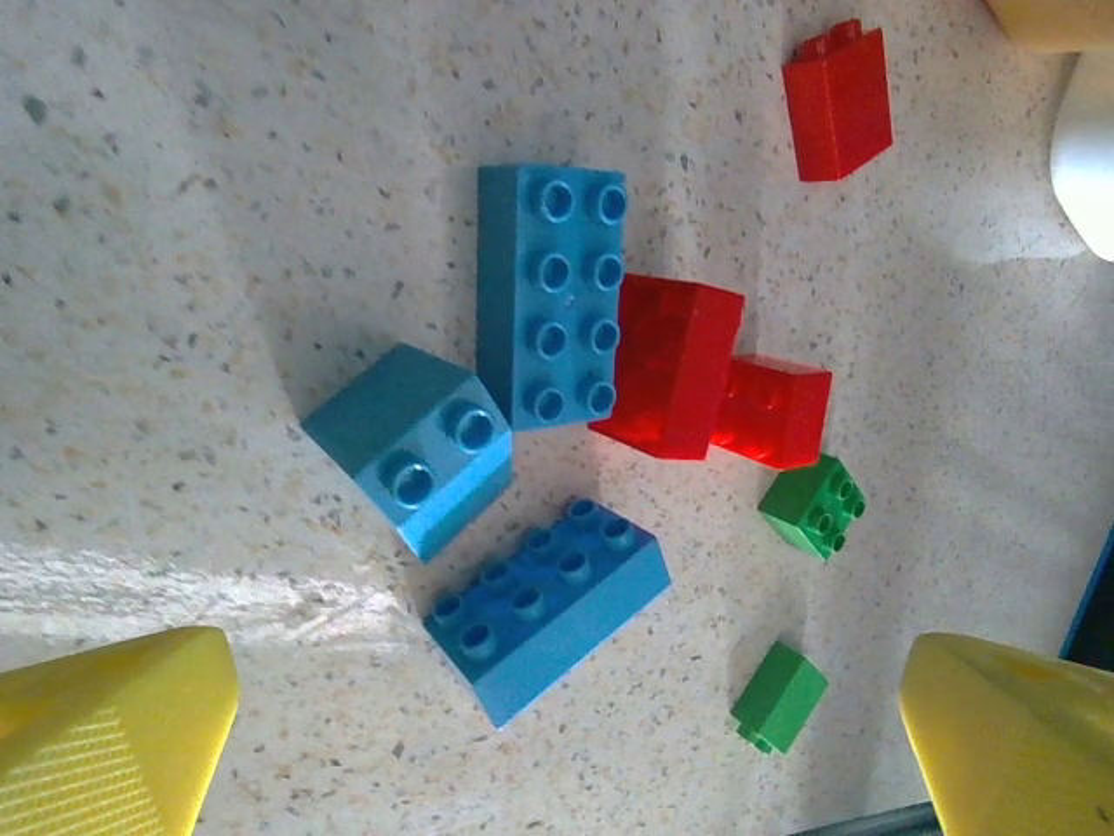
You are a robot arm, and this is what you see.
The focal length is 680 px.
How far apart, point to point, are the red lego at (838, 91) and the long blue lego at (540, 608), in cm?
18.0
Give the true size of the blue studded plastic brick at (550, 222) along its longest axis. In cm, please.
6.1
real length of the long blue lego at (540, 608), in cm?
6.2
